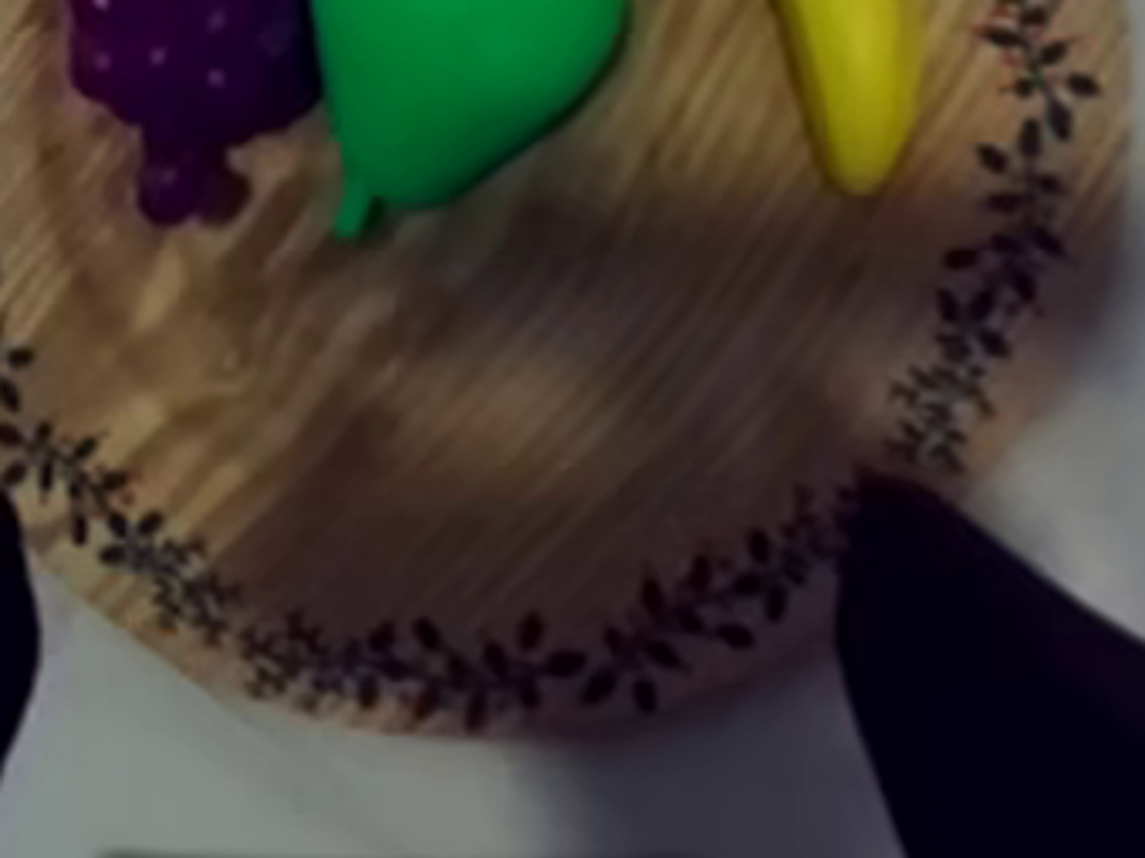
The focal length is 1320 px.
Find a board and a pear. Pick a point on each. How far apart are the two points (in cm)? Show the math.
Board: pixel (667, 417), depth ≈ 27.2 cm
Pear: pixel (457, 11), depth ≈ 25.0 cm
Difference across the image ≈ 9.2 cm
Depth difference = 27.2 - 25.0 = 2.2 cm
Total distance = sqrt(difference across the image^2 + depth difference^2) = sqrt(9.2^2 + 2.2^2) = 9.5 cm
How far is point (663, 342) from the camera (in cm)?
27.7
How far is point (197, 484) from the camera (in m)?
0.294
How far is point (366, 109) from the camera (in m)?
0.263
